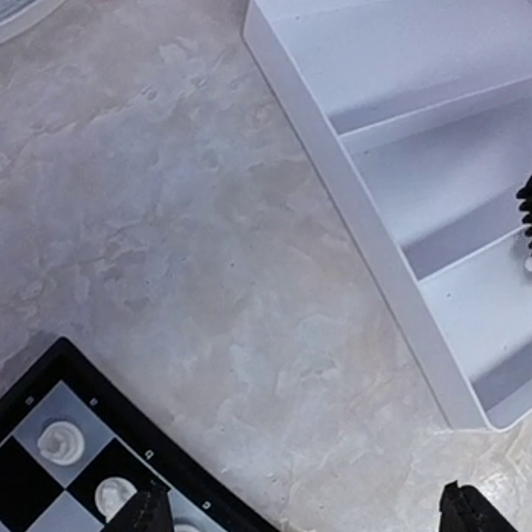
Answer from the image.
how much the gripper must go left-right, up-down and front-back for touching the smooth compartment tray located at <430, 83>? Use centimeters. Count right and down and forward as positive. [+8.5, -3.8, +28.0]
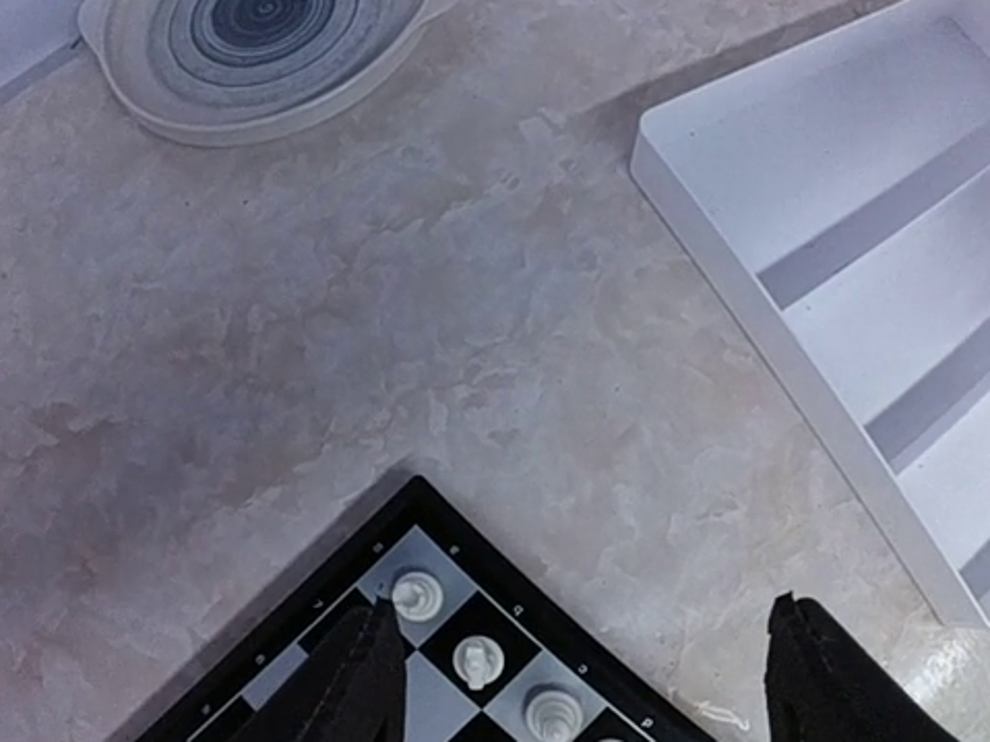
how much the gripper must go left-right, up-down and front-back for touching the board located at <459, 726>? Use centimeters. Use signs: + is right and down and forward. [-4.1, +15.3, +6.8]
